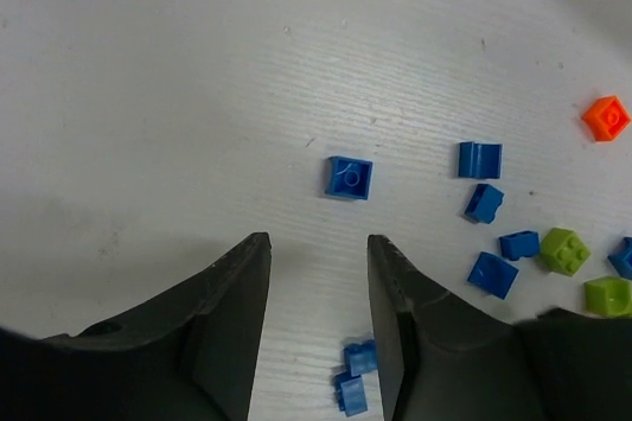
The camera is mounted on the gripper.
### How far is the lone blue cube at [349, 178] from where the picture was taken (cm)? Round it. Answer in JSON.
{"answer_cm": 19}

